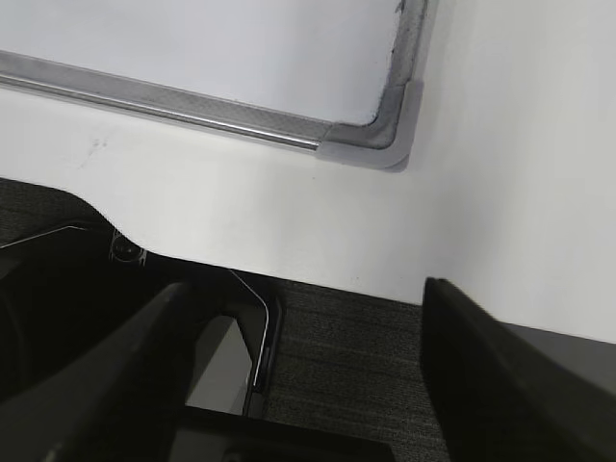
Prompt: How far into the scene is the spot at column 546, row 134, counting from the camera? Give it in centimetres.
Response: Around 25.4 cm

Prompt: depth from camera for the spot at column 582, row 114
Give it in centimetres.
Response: Around 25.4 cm

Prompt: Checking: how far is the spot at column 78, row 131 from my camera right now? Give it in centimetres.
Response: Around 25.3 cm

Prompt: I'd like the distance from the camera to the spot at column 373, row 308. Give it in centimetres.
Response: Around 104.9 cm

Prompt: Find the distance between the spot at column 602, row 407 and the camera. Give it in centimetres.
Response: Around 6.8 cm

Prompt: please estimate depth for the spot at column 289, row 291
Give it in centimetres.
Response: Around 104.6 cm

